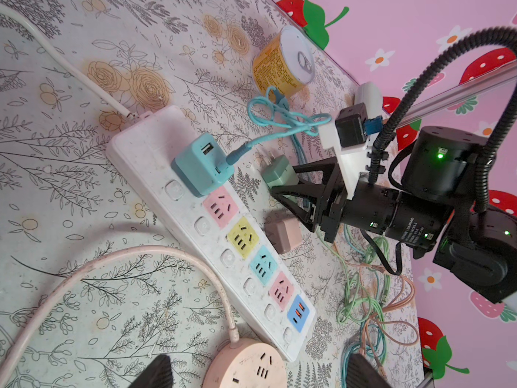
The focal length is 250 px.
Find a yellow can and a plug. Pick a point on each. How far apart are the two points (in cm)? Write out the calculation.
Yellow can: pixel (282, 66), depth ≈ 33.2 cm
Plug: pixel (201, 165), depth ≈ 20.7 cm
Difference in the image plane ≈ 17.1 cm
Depth difference = 33.2 - 20.7 = 12.5 cm
Total distance = √(difference in the image plane² + depth difference²) = √(17.1² + 12.5²) = 21.2 cm
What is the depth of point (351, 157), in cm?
27.7
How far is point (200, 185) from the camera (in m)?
0.23
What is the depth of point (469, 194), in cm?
24.6
